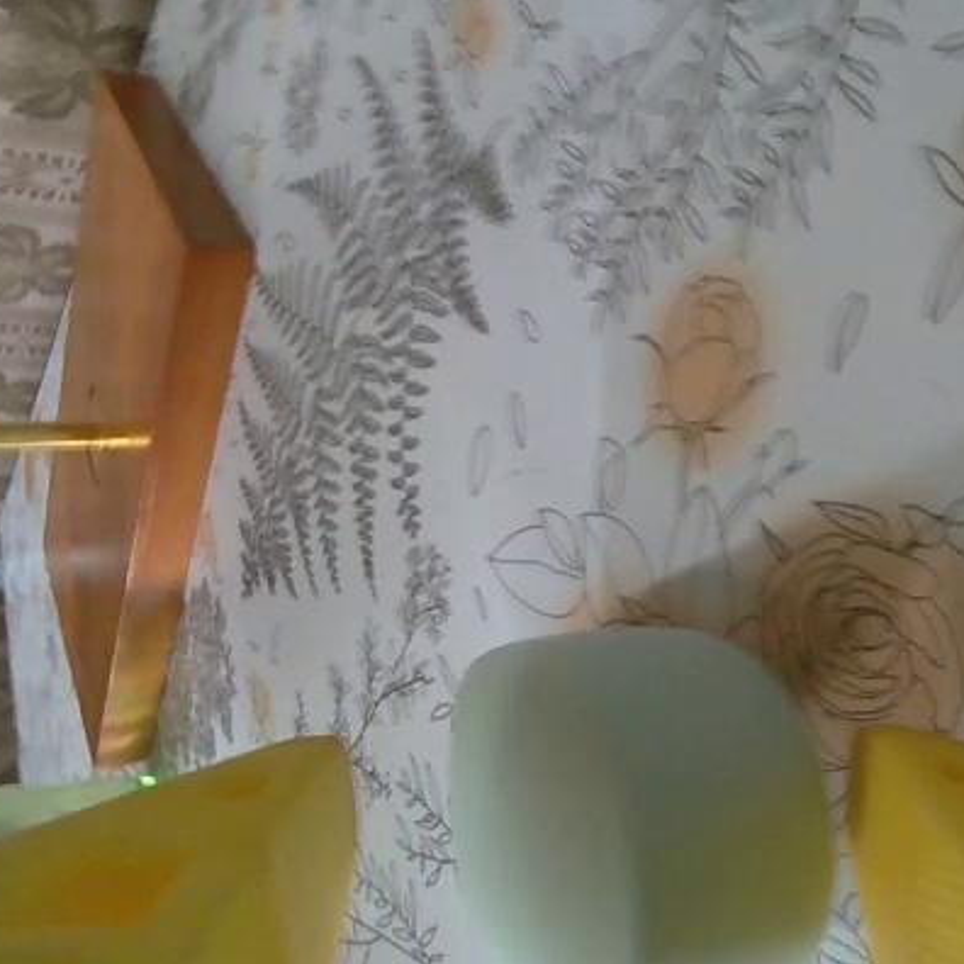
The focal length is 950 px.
How far must the end effector travel sideways and vertically to aim directly at the pale mint oval plastic case near <636, 811> in cm? 0.3 centimetres right, 0.0 centimetres down
